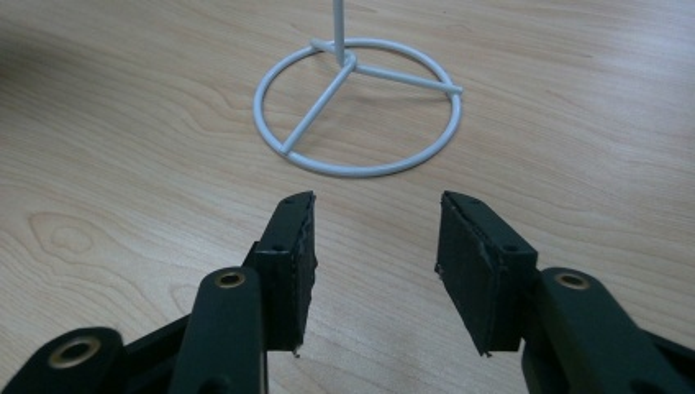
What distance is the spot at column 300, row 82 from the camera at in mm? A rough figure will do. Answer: Depth: 250 millimetres.
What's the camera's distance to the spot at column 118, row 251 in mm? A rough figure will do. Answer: I'd estimate 175 millimetres.
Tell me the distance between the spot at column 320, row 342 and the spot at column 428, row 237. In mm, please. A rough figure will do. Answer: Roughly 71 millimetres.
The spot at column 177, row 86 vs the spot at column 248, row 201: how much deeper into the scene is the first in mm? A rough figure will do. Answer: The gap is 61 millimetres.
